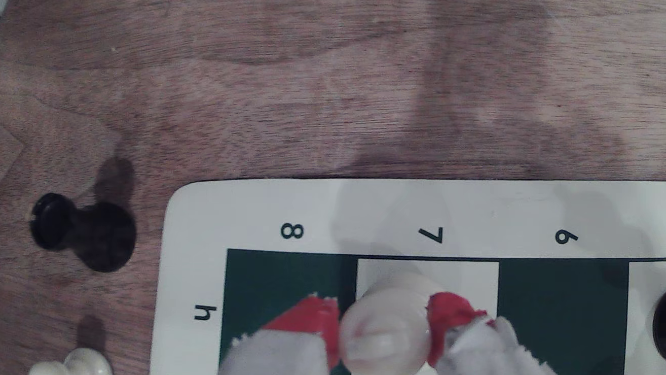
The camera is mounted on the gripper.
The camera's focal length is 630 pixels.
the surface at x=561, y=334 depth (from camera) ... 6 in.
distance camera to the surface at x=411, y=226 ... 7 in.
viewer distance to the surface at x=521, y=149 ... 7 in.
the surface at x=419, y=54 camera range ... 7 in.
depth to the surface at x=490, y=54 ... 7 in.
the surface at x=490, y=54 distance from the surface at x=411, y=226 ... 2 in.
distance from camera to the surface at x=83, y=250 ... 6 in.
